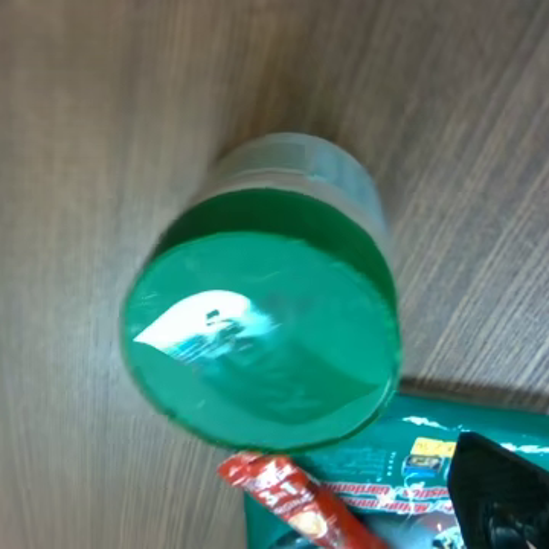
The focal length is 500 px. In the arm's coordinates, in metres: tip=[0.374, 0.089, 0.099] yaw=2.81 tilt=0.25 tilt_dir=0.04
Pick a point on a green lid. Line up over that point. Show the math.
Green lid: pixel (263, 333)
Where the gripper would land: (234, 379)
Error right in the image ~ 0.006 m
Error up in the image ~ 0.013 m
Image right, in the arm's axes = (cos(yaw), sin(yaw)) = (cos(2.81), sin(2.81)) = (-0.946, 0.326)
Image up, in the arm's axes = (-sin(yaw), cos(yaw)) = (-0.326, -0.946)
Move = error right * image right + error up * image up = 0.006 * (-0.946, 0.326) + 0.013 * (-0.326, -0.946) = (-0.010, -0.010) m
Target = tip + move = (0.374, 0.089) + (-0.010, -0.010) = (0.364, 0.079) m
Length of the move = sqrt((-0.010)**2 + (-0.010)**2) = 0.014 m
Lined up already (within 0.02 m)? 0.014 < 0.02, so yes
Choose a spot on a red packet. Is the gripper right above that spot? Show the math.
Red packet: pixel (299, 500)
Where the gripper would land: (234, 379)
Error right in the image ~ 0.021 m
Error up in the image ~ -0.123 m
Image right, in the arm's axes = (cos(yaw), sin(yaw)) = (cos(2.81), sin(2.81)) = (-0.946, 0.326)
Image up, in the arm's axes = (-sin(yaw), cos(yaw)) = (-0.326, -0.946)
Move = error right * image right + error up * image up = 0.021 * (-0.946, 0.326) + (-0.123) * (-0.326, -0.946) = (0.020, 0.123) m
Target = tip + move = (0.374, 0.089) + (0.020, 0.123) = (0.394, 0.212) m
Length of the move = sqrt(0.020**2 + 0.123**2) = 0.125 m
Lined up (within 0.02 m)? 0.125 >= 0.02, so no
